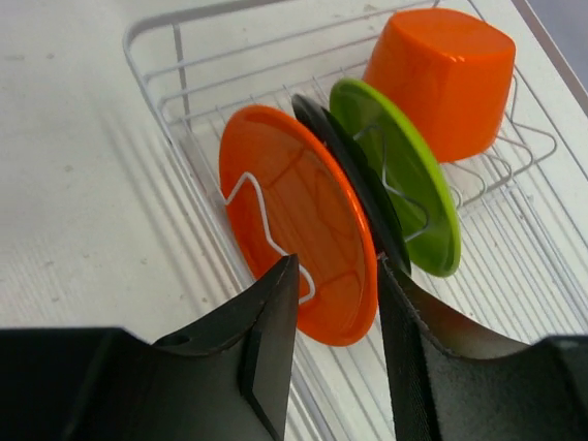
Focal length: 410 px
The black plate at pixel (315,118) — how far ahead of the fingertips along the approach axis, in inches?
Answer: 3.9in
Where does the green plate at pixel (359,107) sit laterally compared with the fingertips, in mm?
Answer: right 14mm
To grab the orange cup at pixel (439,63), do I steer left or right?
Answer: right
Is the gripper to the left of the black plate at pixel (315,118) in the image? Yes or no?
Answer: no
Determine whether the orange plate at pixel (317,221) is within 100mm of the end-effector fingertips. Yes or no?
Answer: yes
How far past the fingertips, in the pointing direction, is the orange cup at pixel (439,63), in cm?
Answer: 15.6cm
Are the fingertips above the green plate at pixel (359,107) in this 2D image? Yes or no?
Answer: no
